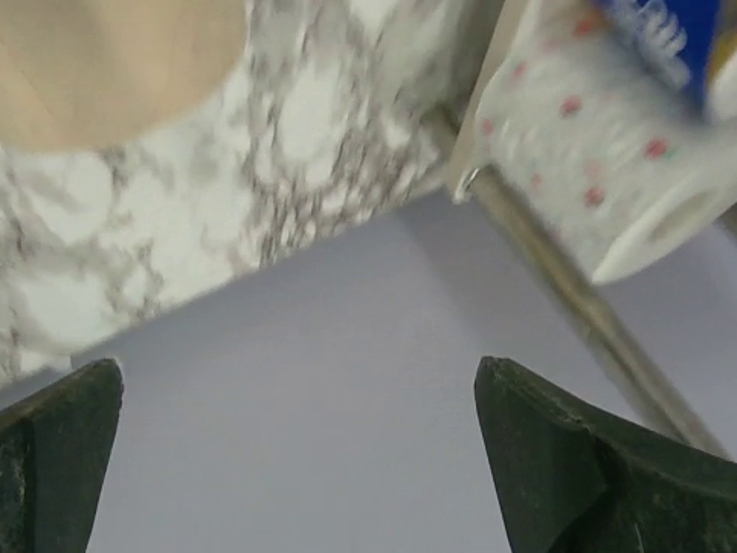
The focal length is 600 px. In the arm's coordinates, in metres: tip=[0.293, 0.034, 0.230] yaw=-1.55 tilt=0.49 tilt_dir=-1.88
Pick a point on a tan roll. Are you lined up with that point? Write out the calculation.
Tan roll: at (70, 37)
Going straight down, the gripper lands at: (150, 89)
Error right in the image ≈ -0.018 m
Error up in the image ≈ 0.025 m
Image right, in the arm's axes = (cos(yaw), sin(yaw)) = (cos(-1.55), sin(-1.55)) = (0.021, -1.000)
Image up, in the arm's axes = (-sin(yaw), cos(yaw)) = (1.000, 0.021)
Move = error right · image right + error up · image up = -0.018 · (0.021, -1.000) + 0.025 · (1.000, 0.021) = (0.025, 0.019) m
New position = tip + move = (0.293, 0.034) + (0.025, 0.019) = (0.318, 0.053) m
Distance to move = √(0.025² + 0.019²) = 0.031 m
Lined up (within 0.02 m)? 0.031 ≥ 0.02, so no
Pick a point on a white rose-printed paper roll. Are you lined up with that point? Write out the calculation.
White rose-printed paper roll: at (617, 161)
Going straight down, the gripper lands at: (150, 89)
Error right in the image ≈ 0.196 m
Error up in the image ≈ -0.074 m
Image right, in the arm's axes = (cos(yaw), sin(yaw)) = (cos(-1.55), sin(-1.55)) = (0.021, -1.000)
Image up, in the arm's axes = (-sin(yaw), cos(yaw)) = (1.000, 0.021)
Move = error right · image right + error up · image up = 0.196 · (0.021, -1.000) + (-0.074) · (1.000, 0.021) = (-0.070, -0.198) m
New position = tip + move = (0.293, 0.034) + (-0.070, -0.198) = (0.223, -0.164) m
Distance to move = √((-0.070)² + (-0.198)²) = 0.210 m
Lined up (within 0.02 m)? 0.210 ≥ 0.02, so no
